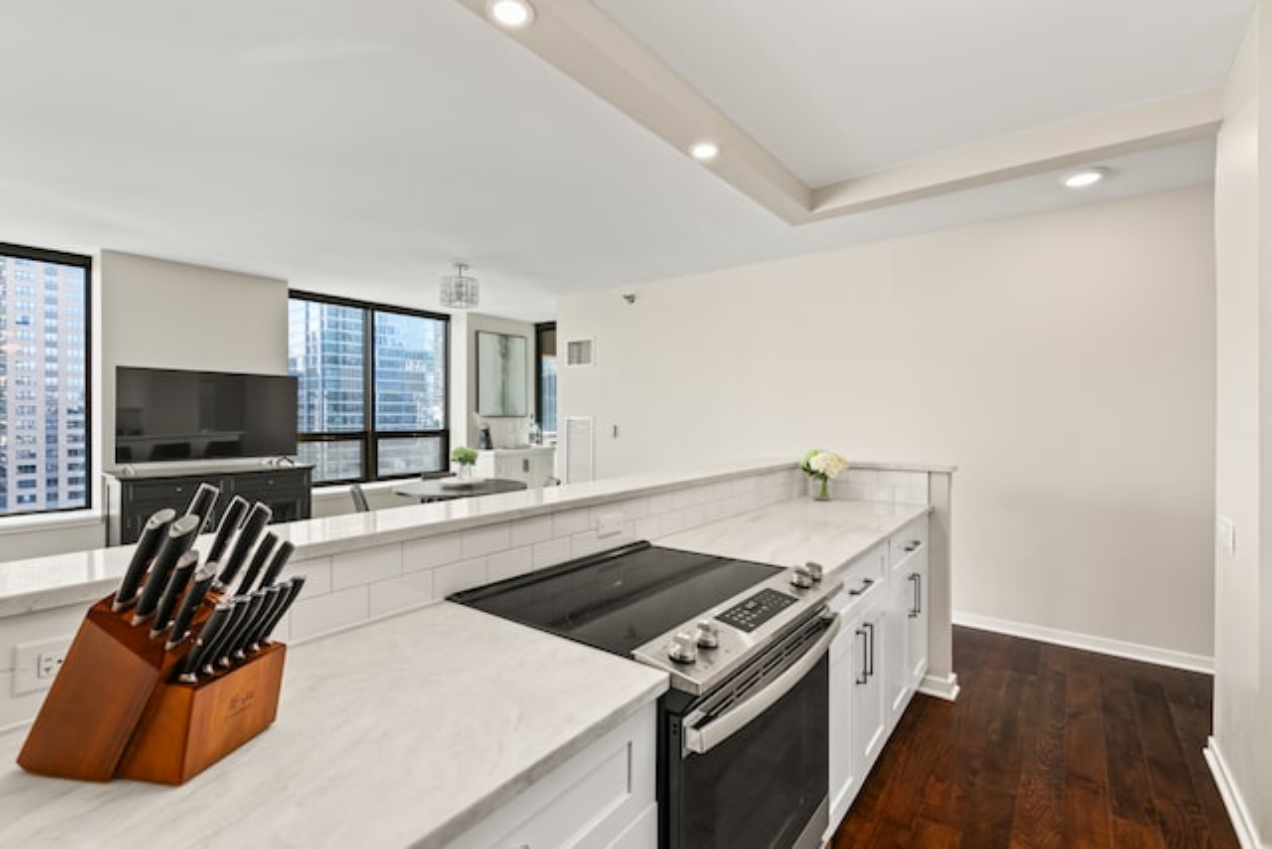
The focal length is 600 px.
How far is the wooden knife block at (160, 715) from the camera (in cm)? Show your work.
Endpoints: (48, 690), (281, 690)
Actual size ≈ 29.4 cm
Size in pixels = 281 - 48 = 233 px
Distance = focal length × actual size / size in pixels = 600 × 29.4 / 233 = 75.7 cm
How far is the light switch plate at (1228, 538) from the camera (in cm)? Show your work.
Endpoints: (1226, 516), (1228, 556)
Actual size ≈ 13.9 cm
Size in pixels = √((1228 - 1226)² + (556 - 516)²) = 40 px
Distance = focal length × actual size / size in pixels = 600 × 13.9 / 40 = 208.5 cm
